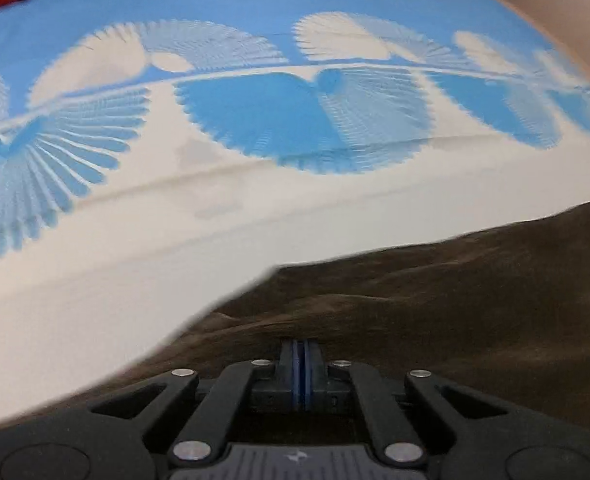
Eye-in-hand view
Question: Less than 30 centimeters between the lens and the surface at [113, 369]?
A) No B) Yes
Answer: B

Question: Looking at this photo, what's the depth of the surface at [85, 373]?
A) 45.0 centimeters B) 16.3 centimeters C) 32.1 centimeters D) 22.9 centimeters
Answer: B

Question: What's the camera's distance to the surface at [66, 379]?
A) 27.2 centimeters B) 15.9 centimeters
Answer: B

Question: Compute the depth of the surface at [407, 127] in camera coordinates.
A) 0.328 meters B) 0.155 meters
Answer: A

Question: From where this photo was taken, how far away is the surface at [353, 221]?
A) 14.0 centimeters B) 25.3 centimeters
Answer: B

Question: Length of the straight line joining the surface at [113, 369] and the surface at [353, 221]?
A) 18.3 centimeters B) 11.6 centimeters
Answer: A

